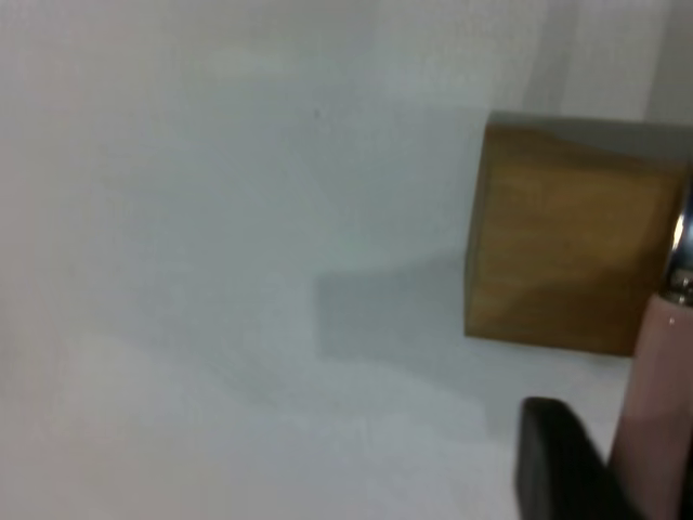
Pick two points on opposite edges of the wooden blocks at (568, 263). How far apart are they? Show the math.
Actual size ≈ 3.4 cm
Edges: (556, 346), (585, 149)
Size in the image = sqrt((585 - 556)^2 + (346 - 149)^2) = 199 px
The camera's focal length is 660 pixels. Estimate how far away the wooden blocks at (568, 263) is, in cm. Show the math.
Distance from the camera = focal length * actual size / size in the image = 660 * 3.4 / 199 = 11.3 cm
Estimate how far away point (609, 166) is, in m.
0.105
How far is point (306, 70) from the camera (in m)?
0.127
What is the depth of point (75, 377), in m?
0.169
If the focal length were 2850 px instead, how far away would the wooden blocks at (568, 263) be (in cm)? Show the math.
Distance from the camera = focal length * actual size / size in the image = 2850 * 3.4 / 199 = 48.7 cm
